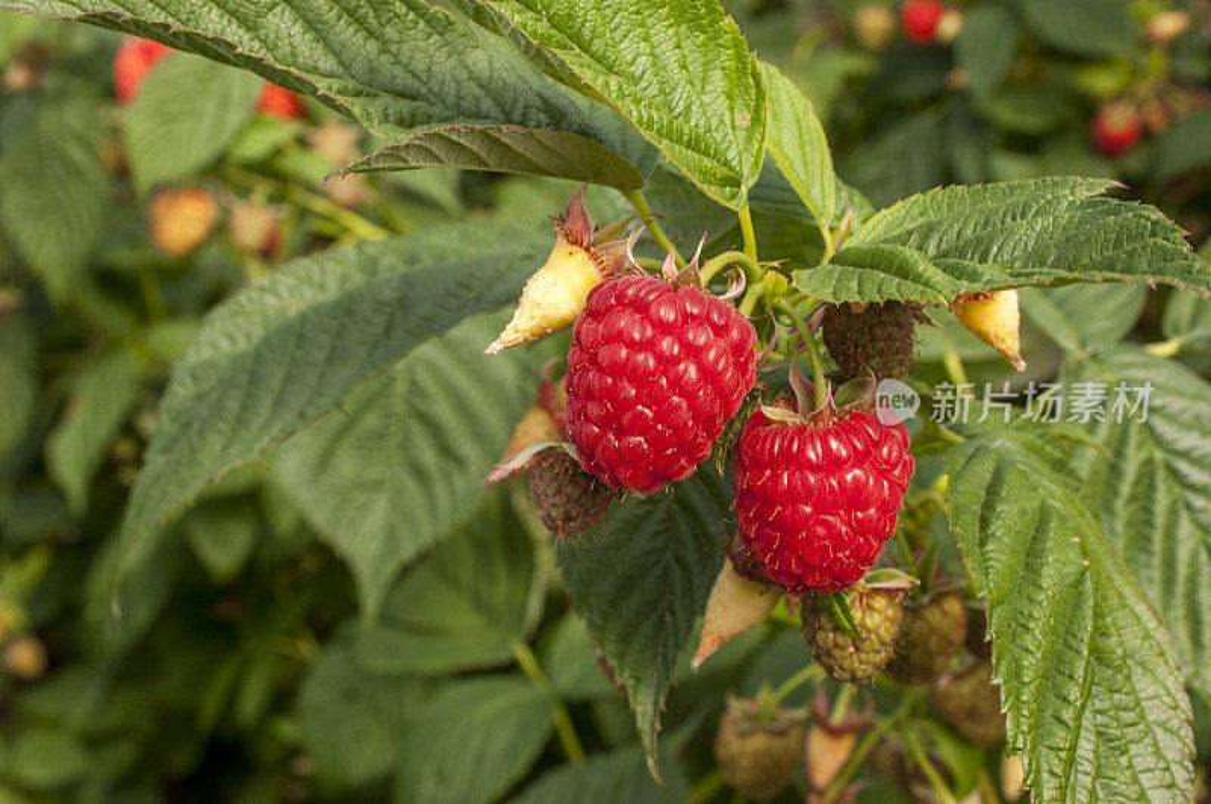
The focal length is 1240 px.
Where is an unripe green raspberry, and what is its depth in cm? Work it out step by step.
Pixel: (849, 647)
Edge pixels: (816, 659), (902, 597)
Size in the image = sqrt((902 - 816)^2 + (659 - 597)^2) = 106 px
Actual size ≈ 1.2 cm
Depth = focal length * actual size / size in the image = 1240 * 1.2 / 106 = 14.0 cm
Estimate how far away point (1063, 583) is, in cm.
13.8
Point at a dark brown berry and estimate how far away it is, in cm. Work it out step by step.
Pixel: (872, 338)
Edge pixels: (821, 333), (915, 341)
Size in the image = sqrt((915 - 821)^2 + (341 - 333)^2) = 94 px
Actual size ≈ 1.0 cm
Depth = focal length * actual size / size in the image = 1240 * 1.0 / 94 = 13.2 cm
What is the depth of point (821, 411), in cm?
13.6
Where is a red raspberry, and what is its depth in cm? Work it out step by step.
Pixel: (654, 379)
Edge pixels: (613, 485), (689, 286)
Size in the image = sqrt((689 - 613)^2 + (485 - 286)^2) = 213 px
Actual size ≈ 2.2 cm
Depth = focal length * actual size / size in the image = 1240 * 2.2 / 213 = 12.8 cm
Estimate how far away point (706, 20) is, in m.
0.13
